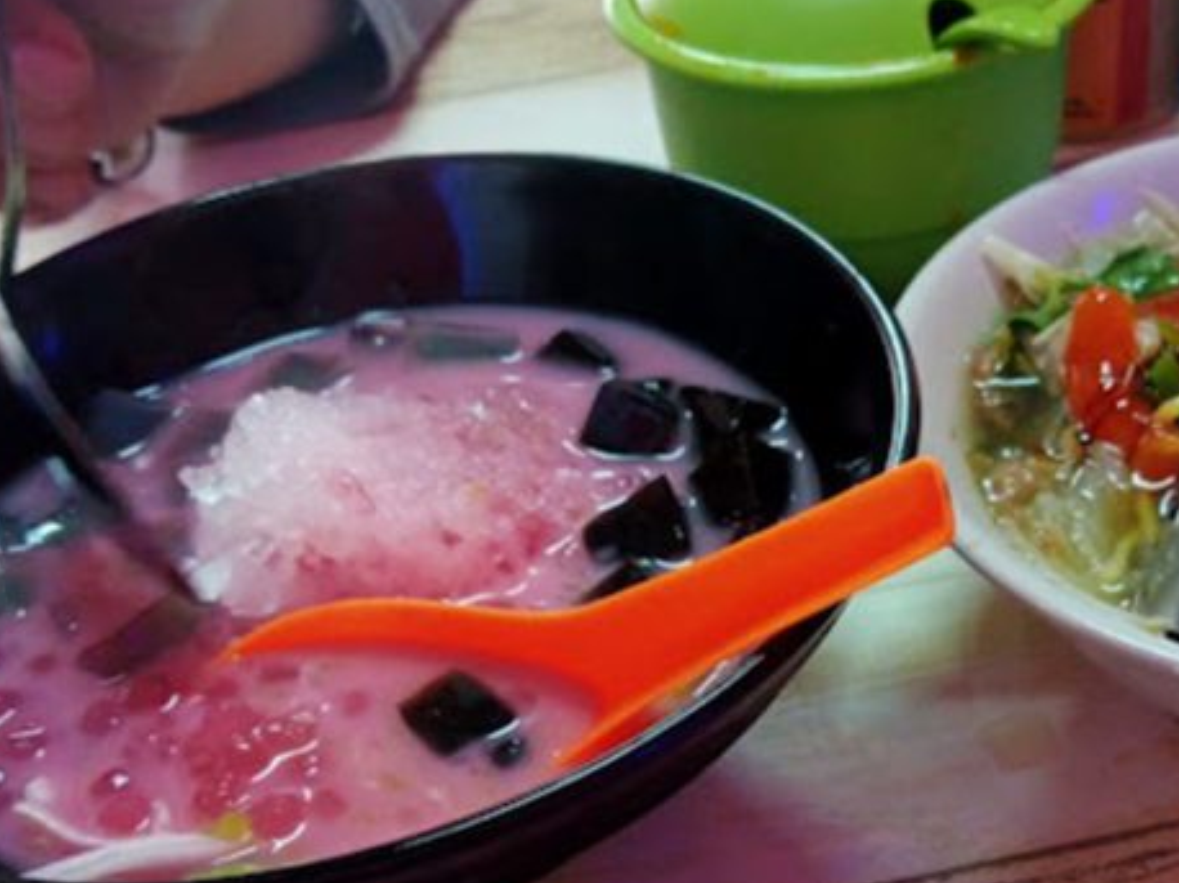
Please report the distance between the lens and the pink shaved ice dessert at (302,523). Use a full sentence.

The camera sees the pink shaved ice dessert at (302,523) at a depth of 16.2 inches.

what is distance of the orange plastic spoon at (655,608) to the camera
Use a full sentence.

The orange plastic spoon at (655,608) lies at roughly 15.1 inches from the camera.

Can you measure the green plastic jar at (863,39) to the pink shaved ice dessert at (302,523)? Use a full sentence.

The green plastic jar at (863,39) and the pink shaved ice dessert at (302,523) are 5.9 inches apart.

